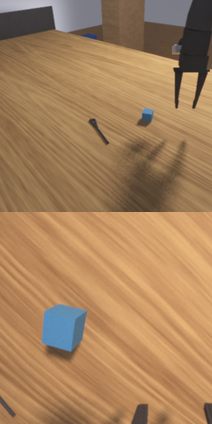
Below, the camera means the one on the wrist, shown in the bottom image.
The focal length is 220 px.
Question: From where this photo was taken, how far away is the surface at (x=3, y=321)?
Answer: 231 millimeters

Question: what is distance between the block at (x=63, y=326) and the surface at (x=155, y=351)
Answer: 86 millimeters

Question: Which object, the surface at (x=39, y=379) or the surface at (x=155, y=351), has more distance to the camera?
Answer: The surface at (x=39, y=379)

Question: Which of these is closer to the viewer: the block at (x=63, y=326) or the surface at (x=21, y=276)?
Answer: The block at (x=63, y=326)

